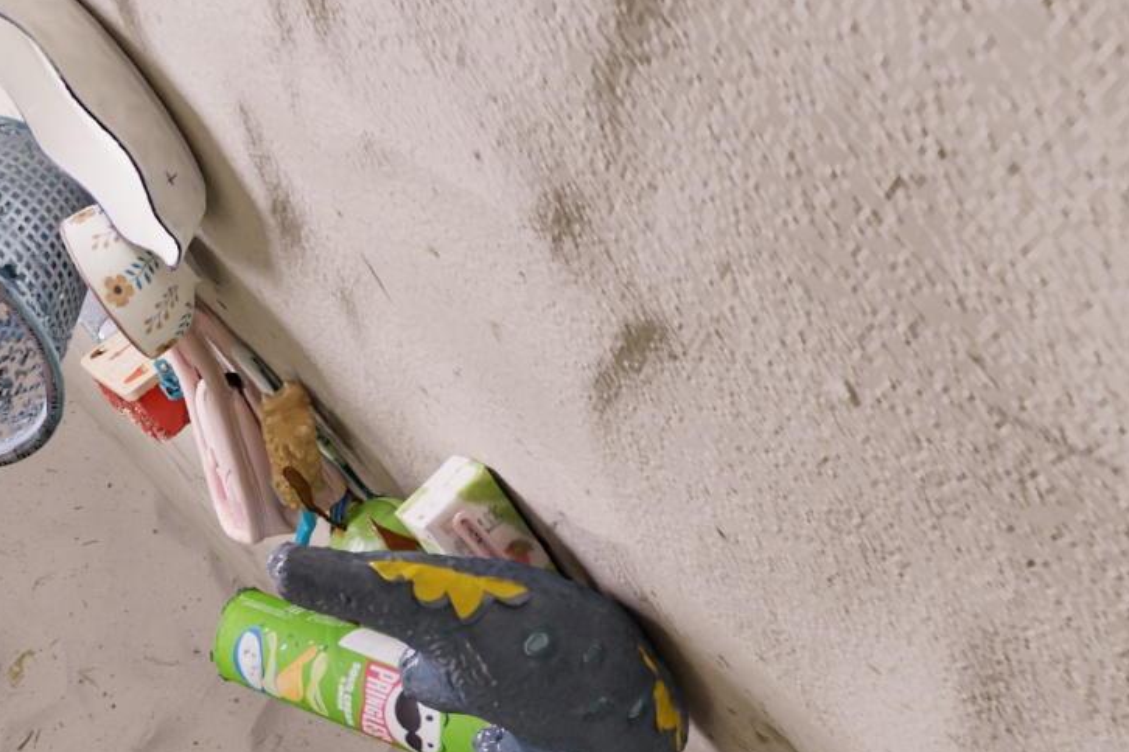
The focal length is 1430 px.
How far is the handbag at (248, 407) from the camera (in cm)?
119.2
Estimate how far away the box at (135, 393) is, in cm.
134.4
